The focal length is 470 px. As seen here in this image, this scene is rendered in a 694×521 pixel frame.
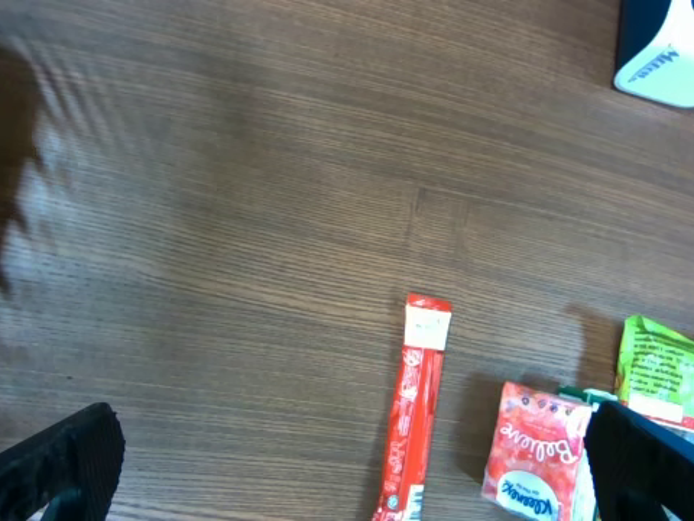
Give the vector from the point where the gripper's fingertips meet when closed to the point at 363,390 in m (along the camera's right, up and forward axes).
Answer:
(0.009, -0.047, 0.199)

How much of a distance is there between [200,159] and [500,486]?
0.266 m

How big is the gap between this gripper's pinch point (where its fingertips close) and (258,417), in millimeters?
201

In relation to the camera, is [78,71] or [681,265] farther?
[681,265]

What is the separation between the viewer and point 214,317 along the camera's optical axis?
281 millimetres

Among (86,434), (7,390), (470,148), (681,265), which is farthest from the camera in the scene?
(681,265)

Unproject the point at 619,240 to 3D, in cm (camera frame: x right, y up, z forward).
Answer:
(20.3, 1.4, 34.3)

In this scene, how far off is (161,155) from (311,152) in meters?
0.091

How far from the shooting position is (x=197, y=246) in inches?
11.13

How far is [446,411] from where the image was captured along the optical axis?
0.303 meters

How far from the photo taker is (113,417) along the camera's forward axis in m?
0.095

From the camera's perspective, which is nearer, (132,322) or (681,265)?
(132,322)

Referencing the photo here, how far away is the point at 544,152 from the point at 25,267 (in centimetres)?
34.2

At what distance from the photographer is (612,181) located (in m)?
0.348

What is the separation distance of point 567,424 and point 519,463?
3.6cm

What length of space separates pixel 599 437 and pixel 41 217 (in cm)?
29.0

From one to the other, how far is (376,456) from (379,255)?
0.126m

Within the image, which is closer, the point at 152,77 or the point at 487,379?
the point at 152,77

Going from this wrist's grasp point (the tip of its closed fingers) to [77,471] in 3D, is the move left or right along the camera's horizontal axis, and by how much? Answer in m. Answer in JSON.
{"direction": "left", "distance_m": 0.048}

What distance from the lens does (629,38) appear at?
343 mm

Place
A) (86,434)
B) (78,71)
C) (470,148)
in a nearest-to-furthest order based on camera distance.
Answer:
(86,434)
(78,71)
(470,148)

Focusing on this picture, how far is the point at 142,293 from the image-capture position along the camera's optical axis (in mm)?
274

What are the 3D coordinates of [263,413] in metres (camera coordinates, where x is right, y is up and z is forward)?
(-0.049, -0.091, 0.280)

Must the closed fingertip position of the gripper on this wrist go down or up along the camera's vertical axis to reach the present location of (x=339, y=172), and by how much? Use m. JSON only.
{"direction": "up", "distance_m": 0.091}

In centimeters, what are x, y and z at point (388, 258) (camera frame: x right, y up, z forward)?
(2.7, 0.1, 30.6)

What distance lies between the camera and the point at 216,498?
270 mm

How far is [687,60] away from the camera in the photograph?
0.314 m
